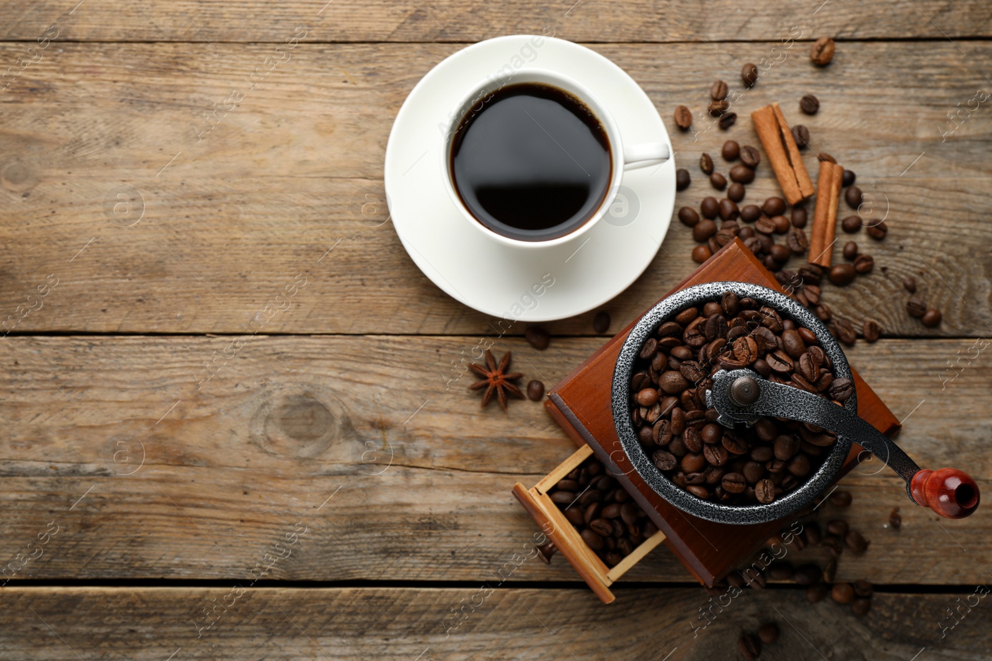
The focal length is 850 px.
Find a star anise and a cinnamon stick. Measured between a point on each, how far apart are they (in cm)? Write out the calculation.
Star anise: pixel (496, 380), depth ≈ 47.9 cm
Cinnamon stick: pixel (826, 213), depth ≈ 48.8 cm
Gap across the image ≈ 21.1 cm
Depth gap = 48.8 - 47.9 = 0.9 cm
Straight-line distance = sqrt(gap across the image^2 + depth gap^2) = sqrt(21.1^2 + 0.9^2) = 21.1 cm
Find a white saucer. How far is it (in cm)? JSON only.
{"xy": [508, 264], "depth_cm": 45.1}
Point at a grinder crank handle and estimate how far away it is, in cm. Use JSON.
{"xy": [837, 419], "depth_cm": 33.0}
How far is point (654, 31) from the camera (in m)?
0.492
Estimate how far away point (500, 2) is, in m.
0.490
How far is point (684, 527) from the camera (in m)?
0.426
